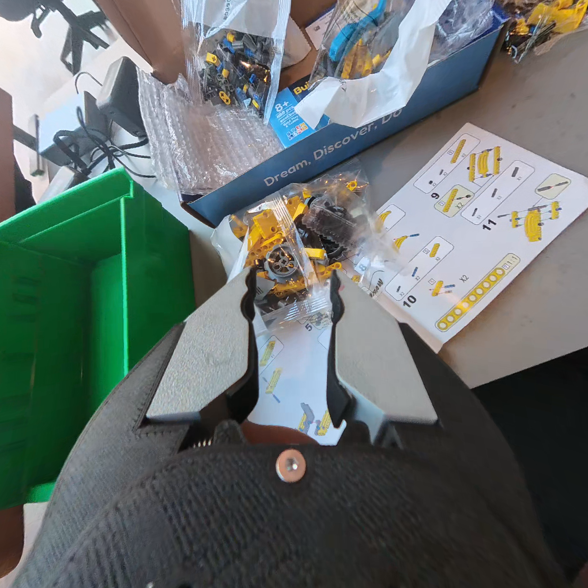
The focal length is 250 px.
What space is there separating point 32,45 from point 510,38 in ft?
11.695

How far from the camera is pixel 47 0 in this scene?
1.301 meters

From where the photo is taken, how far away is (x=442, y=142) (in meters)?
0.249

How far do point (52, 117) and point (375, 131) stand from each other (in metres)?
0.533

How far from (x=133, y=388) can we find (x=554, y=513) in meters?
0.398

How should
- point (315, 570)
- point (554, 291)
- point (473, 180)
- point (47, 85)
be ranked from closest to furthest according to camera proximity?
point (315, 570) → point (554, 291) → point (473, 180) → point (47, 85)

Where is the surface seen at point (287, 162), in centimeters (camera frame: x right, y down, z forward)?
(-0.6, -13.3, 25.0)

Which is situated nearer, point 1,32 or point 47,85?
point 47,85

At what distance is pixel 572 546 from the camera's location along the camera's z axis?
0.778 ft

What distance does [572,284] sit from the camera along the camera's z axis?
0.197 metres

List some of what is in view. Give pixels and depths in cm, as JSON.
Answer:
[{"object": "blue box", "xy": [359, 136], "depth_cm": 25.0}, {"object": "green bin", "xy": [95, 270], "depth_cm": 36.2}, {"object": "open booklet", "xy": [477, 229], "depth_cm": 22.1}]

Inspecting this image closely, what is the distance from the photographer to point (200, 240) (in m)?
0.318

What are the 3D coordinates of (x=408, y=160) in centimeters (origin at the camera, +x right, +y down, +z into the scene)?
(11.9, -13.9, 25.6)

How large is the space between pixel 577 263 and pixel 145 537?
1.000ft

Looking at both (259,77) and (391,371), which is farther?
(259,77)

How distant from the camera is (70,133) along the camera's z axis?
1.078 ft

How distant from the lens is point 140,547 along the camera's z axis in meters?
0.040

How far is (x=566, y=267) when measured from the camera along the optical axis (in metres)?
0.200
